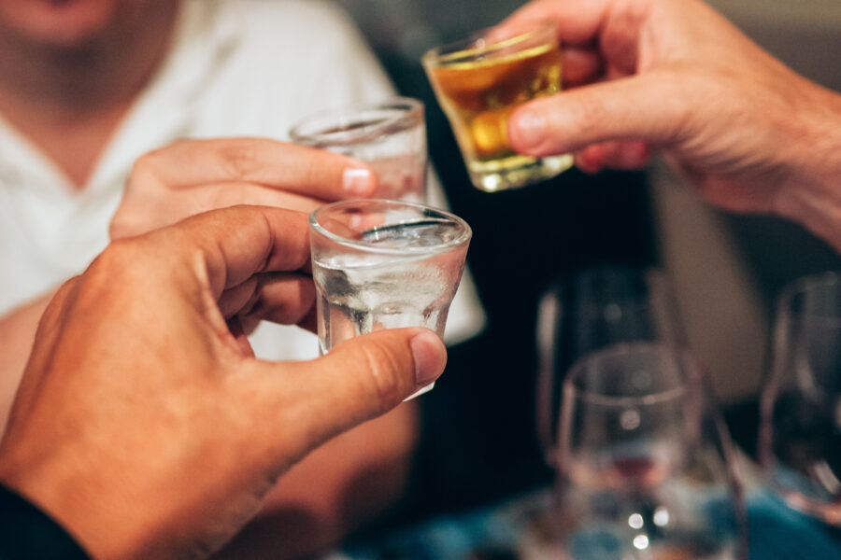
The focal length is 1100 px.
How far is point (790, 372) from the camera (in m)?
0.42
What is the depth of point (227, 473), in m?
0.30
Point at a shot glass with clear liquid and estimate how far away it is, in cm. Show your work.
Pixel: (384, 267)
Edge pixels: (317, 289), (470, 237)
Size in pixels = sqrt((470 - 317)^2 + (289 - 237)^2) = 162 px
Actual size ≈ 4.9 cm
Distance from the camera = focal length * actual size / size in pixels = 1100 * 4.9 / 162 = 33.3 cm
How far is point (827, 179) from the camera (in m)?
0.47
